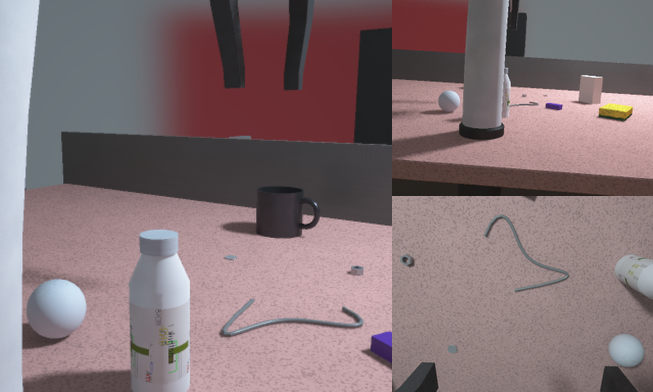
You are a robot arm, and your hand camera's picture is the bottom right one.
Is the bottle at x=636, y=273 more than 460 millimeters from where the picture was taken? No
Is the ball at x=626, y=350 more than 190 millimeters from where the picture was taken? Yes
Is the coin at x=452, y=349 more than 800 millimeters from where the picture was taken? No
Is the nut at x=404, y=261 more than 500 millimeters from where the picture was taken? No
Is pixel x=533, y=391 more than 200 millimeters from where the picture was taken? Yes
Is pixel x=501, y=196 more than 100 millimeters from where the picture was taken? Yes
